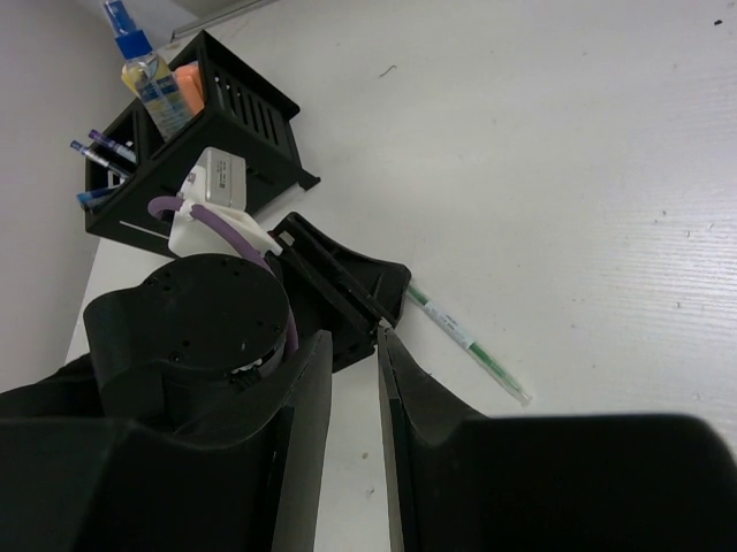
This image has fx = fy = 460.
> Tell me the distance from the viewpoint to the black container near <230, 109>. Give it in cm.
Measured from the camera, the black container near <230, 109> is 38.5 cm away.
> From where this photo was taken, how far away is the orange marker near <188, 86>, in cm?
The distance between the lens and the orange marker near <188, 86> is 37.6 cm.
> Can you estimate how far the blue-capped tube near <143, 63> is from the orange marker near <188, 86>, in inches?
The 3D distance between the orange marker near <188, 86> and the blue-capped tube near <143, 63> comes to 1.4 in.
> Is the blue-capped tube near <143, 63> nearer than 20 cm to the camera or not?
No.
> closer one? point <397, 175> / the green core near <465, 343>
In the depth comparison of point <397, 175> and the green core near <465, 343>, the closer one is the green core near <465, 343>.
